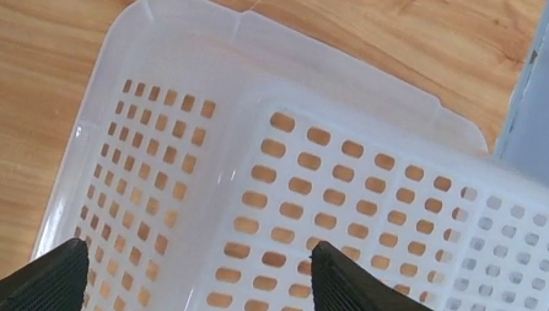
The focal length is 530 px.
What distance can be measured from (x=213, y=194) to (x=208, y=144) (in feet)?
0.059

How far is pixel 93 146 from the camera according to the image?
0.248 metres

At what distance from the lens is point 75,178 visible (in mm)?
249

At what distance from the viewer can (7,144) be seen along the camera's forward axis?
0.237 m

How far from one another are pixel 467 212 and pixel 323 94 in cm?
8.5

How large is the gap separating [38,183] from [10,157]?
1.8cm

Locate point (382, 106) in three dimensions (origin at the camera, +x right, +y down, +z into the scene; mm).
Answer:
(62, -28, 319)

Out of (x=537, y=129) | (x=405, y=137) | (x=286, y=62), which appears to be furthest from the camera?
(x=537, y=129)

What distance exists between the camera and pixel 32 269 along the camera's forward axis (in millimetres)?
110

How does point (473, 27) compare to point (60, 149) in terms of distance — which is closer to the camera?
point (60, 149)

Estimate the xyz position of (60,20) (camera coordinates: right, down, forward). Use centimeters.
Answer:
(-10.0, -6.3, 23.9)

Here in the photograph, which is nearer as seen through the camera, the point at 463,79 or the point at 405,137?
the point at 405,137

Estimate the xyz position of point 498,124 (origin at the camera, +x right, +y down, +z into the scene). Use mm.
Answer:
(149, -20, 374)

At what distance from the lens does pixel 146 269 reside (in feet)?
0.635

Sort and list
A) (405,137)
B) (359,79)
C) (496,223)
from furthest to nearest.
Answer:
(359,79)
(496,223)
(405,137)

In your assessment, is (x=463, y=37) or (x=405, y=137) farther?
(x=463, y=37)

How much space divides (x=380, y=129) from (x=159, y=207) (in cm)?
8.9

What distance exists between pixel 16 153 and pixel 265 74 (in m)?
0.133

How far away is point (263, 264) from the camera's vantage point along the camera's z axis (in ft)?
0.629

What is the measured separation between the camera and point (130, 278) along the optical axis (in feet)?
0.665

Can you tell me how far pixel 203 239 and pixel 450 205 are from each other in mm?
107

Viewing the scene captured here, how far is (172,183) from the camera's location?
7.64 inches

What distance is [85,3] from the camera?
243mm
